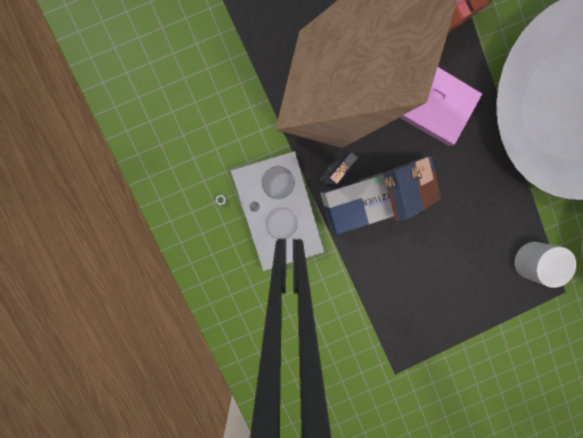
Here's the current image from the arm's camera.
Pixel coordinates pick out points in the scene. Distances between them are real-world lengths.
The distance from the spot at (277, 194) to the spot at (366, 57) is 15.5 cm.
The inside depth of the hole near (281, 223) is 0.4 cm.
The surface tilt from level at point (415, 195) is 35 degrees.
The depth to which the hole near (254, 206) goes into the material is 0.7 cm.
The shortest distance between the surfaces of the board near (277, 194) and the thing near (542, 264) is 22.6 cm.
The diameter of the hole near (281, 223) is 3.4 cm.
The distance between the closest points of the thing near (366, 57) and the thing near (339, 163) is 1.1 cm.
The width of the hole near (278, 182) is 3.4 cm.
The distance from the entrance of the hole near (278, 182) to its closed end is 1.0 cm.
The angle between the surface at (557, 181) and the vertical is 64 degrees.
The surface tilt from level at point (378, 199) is 0 degrees.
